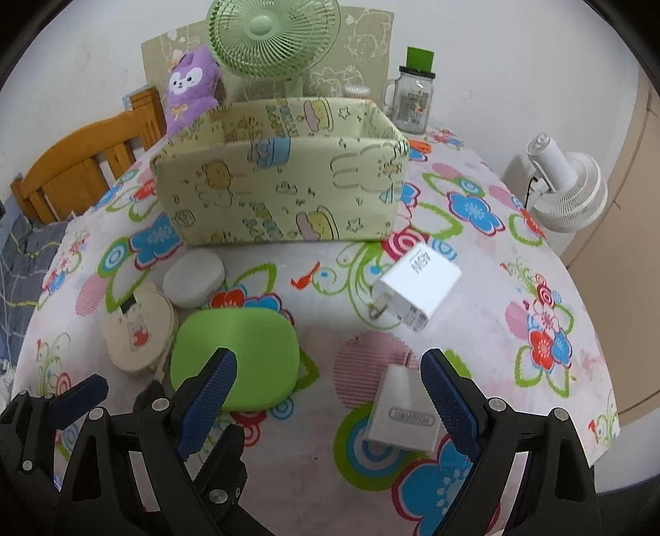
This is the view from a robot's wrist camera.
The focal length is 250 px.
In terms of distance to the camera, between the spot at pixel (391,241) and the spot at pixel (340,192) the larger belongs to the spot at pixel (391,241).
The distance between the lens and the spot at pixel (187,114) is 38.4 cm.
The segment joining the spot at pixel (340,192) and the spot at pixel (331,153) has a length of 3.2 cm.
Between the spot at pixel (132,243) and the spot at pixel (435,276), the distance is 31.1 cm.
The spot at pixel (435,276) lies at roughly 17.4 cm from the camera.
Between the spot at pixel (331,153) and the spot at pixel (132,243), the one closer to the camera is the spot at pixel (331,153).
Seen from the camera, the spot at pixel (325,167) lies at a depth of 15.8 cm.
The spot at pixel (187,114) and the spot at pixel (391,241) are 49.7 cm apart.
